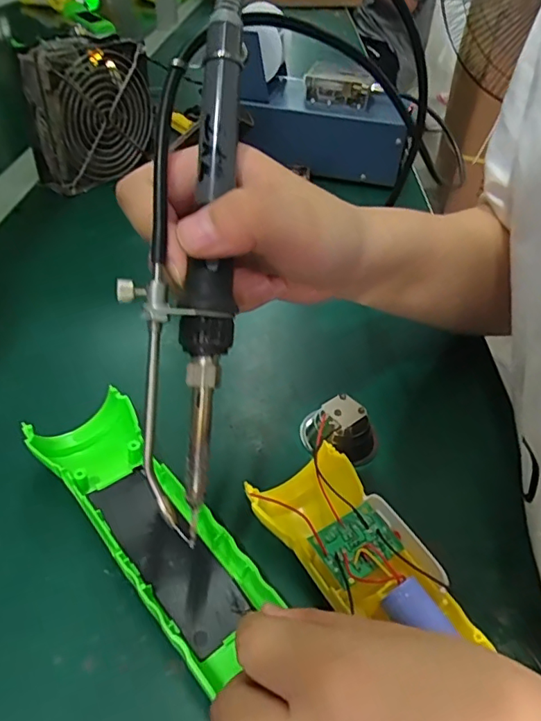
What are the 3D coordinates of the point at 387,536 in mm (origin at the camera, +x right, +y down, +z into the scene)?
(51, 77, 230)

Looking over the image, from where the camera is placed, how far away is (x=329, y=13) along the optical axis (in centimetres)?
131.4

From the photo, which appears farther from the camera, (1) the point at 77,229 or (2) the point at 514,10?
(2) the point at 514,10

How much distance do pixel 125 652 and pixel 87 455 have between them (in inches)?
4.04

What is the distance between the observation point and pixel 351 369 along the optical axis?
34.2cm

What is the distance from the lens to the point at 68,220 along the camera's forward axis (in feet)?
1.59

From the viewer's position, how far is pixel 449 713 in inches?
5.16

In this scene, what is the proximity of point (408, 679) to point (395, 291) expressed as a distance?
189 mm

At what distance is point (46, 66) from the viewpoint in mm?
436

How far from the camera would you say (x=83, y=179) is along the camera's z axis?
1.665 feet

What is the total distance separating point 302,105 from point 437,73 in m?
2.31

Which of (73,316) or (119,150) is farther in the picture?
(119,150)

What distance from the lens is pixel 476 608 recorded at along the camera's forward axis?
0.24 m

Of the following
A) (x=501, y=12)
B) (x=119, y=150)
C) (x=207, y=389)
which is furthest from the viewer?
(x=501, y=12)

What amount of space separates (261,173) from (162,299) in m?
0.06

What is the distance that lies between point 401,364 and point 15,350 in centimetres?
25.6

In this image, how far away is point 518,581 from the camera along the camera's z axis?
0.802ft

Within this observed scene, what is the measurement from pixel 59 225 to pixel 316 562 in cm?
38.7

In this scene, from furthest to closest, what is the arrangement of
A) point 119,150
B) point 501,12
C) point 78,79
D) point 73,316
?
point 501,12
point 119,150
point 78,79
point 73,316

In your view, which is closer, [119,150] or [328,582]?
[328,582]

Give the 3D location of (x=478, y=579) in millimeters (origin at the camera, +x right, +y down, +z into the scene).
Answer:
(97, 103, 247)

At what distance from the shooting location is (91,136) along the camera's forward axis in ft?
1.61

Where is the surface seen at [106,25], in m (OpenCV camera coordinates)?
(-0.324, -0.660, 1.038)
